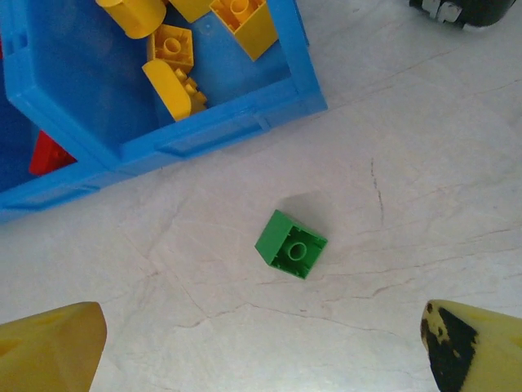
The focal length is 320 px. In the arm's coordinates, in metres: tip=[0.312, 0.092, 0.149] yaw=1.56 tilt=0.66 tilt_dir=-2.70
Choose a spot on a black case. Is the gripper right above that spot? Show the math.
Black case: pixel (479, 12)
Where the gripper would land: (325, 271)
Error right in the image ≈ 0.093 m
Error up in the image ≈ 0.144 m
Image right, in the arm's axes = (cos(yaw), sin(yaw)) = (cos(1.56), sin(1.56)) = (0.011, 1.000)
Image up, in the arm's axes = (-sin(yaw), cos(yaw)) = (-1.000, 0.011)
Move = error right · image right + error up · image up = 0.093 · (0.011, 1.000) + 0.144 · (-1.000, 0.011) = (-0.143, 0.095) m
Target = tip + move = (0.312, 0.092) + (-0.143, 0.095) = (0.169, 0.187) m
Length of the move = √((-0.143)² + 0.095²) = 0.172 m
Lined up (within 0.02 m)? 0.172 ≥ 0.02, so no
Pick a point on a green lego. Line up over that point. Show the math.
Green lego: pixel (290, 248)
Where the gripper would land: (325, 271)
Error right in the image ≈ -0.018 m
Error up in the image ≈ 0.016 m
Image right, in the arm's axes = (cos(yaw), sin(yaw)) = (cos(1.56), sin(1.56)) = (0.011, 1.000)
Image up, in the arm's axes = (-sin(yaw), cos(yaw)) = (-1.000, 0.011)
Move = error right · image right + error up · image up = -0.018 · (0.011, 1.000) + 0.016 · (-1.000, 0.011) = (-0.016, -0.018) m
Target = tip + move = (0.312, 0.092) + (-0.016, -0.018) = (0.296, 0.074) m
Length of the move = √((-0.016)² + (-0.018)²) = 0.024 m
Lined up before moving (within 0.02 m)? 0.024 ≥ 0.02, so no
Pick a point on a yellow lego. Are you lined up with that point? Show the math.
Yellow lego: pixel (247, 18)
Where the gripper would land: (325, 271)
Error right in the image ≈ -0.040 m
Error up in the image ≈ 0.170 m
Image right, in the arm's axes = (cos(yaw), sin(yaw)) = (cos(1.56), sin(1.56)) = (0.011, 1.000)
Image up, in the arm's axes = (-sin(yaw), cos(yaw)) = (-1.000, 0.011)
Move = error right · image right + error up · image up = -0.040 · (0.011, 1.000) + 0.170 · (-1.000, 0.011) = (-0.170, -0.038) m
Target = tip + move = (0.312, 0.092) + (-0.170, -0.038) = (0.142, 0.054) m
Length of the move = √((-0.170)² + (-0.038)²) = 0.174 m
Lined up (within 0.02 m)? 0.174 ≥ 0.02, so no
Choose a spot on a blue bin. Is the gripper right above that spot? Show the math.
Blue bin: pixel (75, 77)
Where the gripper would land: (325, 271)
Error right in the image ≈ -0.138 m
Error up in the image ≈ 0.124 m
Image right, in the arm's axes = (cos(yaw), sin(yaw)) = (cos(1.56), sin(1.56)) = (0.011, 1.000)
Image up, in the arm's axes = (-sin(yaw), cos(yaw)) = (-1.000, 0.011)
Move = error right · image right + error up · image up = -0.138 · (0.011, 1.000) + 0.124 · (-1.000, 0.011) = (-0.126, -0.137) m
Target = tip + move = (0.312, 0.092) + (-0.126, -0.137) = (0.186, -0.045) m
Length of the move = √((-0.126)² + (-0.137)²) = 0.186 m
Lined up (within 0.02 m)? 0.186 ≥ 0.02, so no
